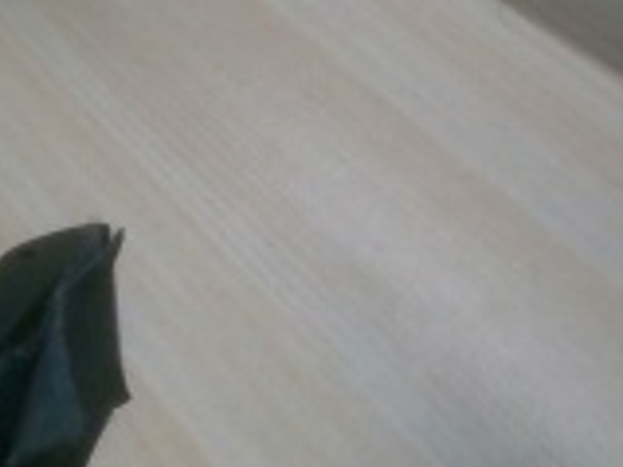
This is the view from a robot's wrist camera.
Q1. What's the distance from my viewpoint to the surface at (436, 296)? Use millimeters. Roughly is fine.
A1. 170

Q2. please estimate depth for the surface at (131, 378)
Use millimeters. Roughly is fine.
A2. 173

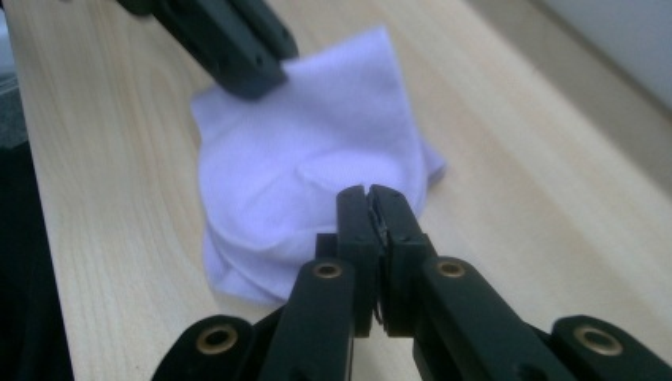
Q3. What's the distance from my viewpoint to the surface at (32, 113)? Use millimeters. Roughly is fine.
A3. 171

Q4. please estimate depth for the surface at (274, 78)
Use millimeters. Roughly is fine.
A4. 107

